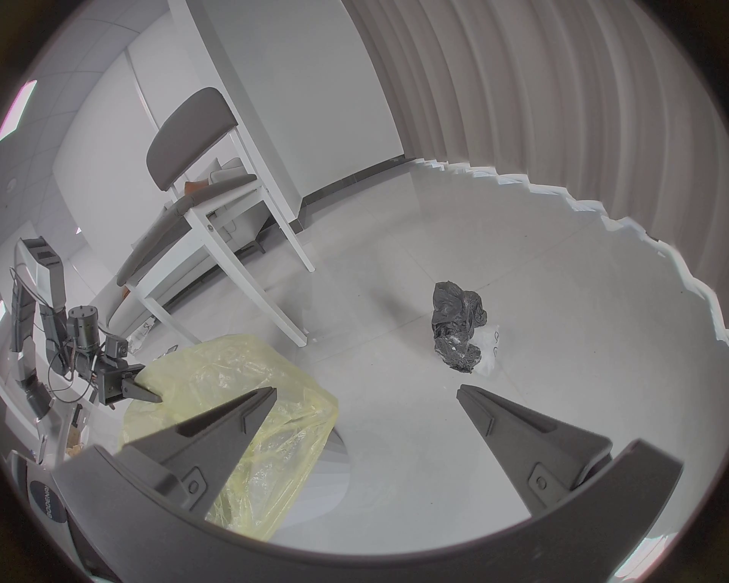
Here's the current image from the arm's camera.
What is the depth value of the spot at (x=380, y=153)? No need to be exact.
Close to 170 centimeters.
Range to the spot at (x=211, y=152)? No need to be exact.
Roughly 132 centimeters.
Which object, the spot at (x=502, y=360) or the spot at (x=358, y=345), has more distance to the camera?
The spot at (x=358, y=345), it's more distant.
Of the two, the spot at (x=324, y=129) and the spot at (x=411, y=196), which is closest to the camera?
It looks like the spot at (x=411, y=196) is nearer.
